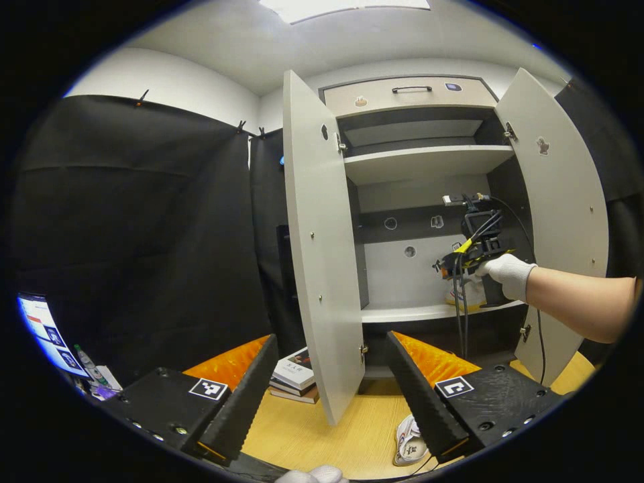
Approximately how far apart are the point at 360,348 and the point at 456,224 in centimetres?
54.0

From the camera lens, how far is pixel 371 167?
532mm

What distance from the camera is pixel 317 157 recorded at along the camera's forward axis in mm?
335

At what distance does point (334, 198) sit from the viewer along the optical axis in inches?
15.45

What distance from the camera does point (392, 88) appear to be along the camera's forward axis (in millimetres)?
451

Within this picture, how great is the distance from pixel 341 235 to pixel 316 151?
184 mm

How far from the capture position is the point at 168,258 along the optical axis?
0.705 meters

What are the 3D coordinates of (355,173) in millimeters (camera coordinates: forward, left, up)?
(580, -95, 222)

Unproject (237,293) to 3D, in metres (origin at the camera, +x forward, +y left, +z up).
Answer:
(0.944, 0.406, -0.280)

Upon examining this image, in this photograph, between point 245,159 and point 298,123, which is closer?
point 298,123

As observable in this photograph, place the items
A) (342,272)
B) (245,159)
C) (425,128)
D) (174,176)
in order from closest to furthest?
(342,272), (425,128), (174,176), (245,159)

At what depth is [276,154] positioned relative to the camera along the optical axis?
1.090 meters

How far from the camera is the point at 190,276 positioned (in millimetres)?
778

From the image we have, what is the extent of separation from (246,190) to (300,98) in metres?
0.871

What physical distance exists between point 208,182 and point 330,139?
29.37 inches

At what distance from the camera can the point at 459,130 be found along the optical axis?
1.757 feet

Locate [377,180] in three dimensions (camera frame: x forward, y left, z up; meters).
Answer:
(0.654, -0.178, 0.227)

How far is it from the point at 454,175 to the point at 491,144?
7.55 inches

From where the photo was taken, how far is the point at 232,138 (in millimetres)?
1027

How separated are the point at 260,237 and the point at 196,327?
0.616 metres

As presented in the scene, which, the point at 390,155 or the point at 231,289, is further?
the point at 231,289

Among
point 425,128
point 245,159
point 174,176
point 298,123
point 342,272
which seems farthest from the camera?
point 245,159

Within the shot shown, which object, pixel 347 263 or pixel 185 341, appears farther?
pixel 185 341
